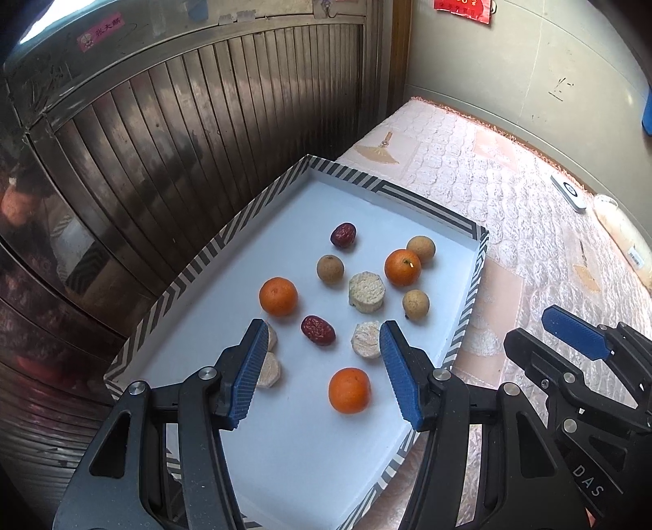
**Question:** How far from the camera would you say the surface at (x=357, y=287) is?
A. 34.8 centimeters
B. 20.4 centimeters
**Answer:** B. 20.4 centimeters

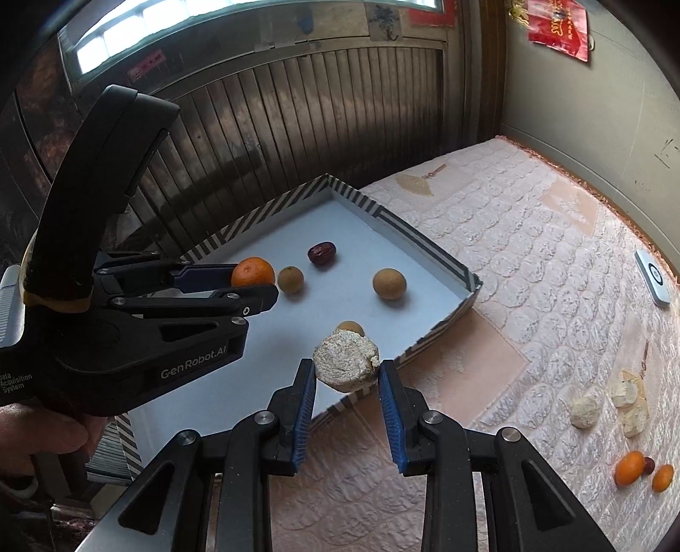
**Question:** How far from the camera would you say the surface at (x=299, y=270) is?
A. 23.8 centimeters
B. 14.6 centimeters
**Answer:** A. 23.8 centimeters

